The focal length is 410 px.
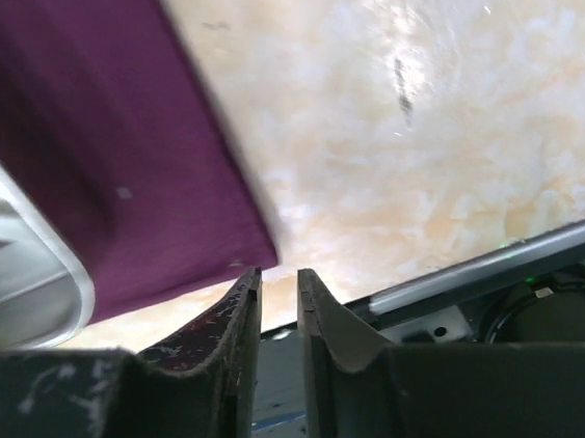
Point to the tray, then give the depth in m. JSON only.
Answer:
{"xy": [10, 275], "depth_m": 0.188}

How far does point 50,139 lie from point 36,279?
0.071m

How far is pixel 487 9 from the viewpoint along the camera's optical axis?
0.149 m

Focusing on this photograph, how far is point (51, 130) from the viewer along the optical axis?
0.160 m

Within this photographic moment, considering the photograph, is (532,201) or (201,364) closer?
(201,364)

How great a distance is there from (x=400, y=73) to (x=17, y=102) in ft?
0.482

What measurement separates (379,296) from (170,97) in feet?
0.443

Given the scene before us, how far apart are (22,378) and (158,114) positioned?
141 millimetres

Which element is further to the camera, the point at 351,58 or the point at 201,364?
the point at 351,58

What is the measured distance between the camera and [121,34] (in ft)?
0.480

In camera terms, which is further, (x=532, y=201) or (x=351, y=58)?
(x=532, y=201)

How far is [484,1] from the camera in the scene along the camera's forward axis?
5.81 inches

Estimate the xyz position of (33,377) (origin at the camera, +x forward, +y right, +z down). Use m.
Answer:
(0.032, -0.021, 0.013)

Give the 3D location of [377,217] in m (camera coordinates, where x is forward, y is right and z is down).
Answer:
(0.186, 0.039, -0.001)

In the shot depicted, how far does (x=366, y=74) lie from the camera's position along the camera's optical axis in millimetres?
158

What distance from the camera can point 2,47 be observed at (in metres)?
0.146

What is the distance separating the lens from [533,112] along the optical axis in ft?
0.544

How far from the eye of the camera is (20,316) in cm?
18.7
